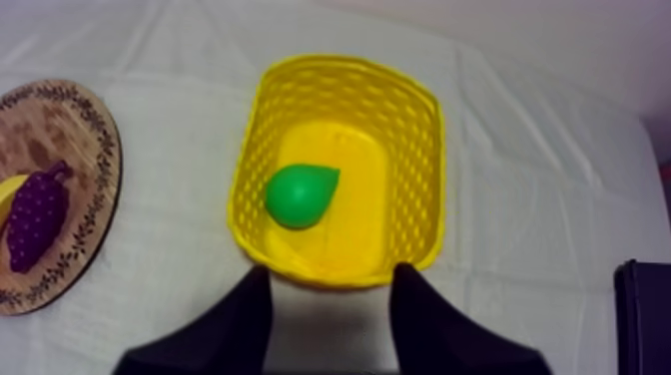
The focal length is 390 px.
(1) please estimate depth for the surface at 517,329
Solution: 0.400m
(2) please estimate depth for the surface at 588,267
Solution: 0.452m
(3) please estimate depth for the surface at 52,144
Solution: 0.376m
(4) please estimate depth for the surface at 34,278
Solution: 0.310m
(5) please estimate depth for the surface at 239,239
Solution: 0.284m
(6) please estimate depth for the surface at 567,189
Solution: 0.494m
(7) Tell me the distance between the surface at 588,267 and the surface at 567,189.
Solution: 0.116m
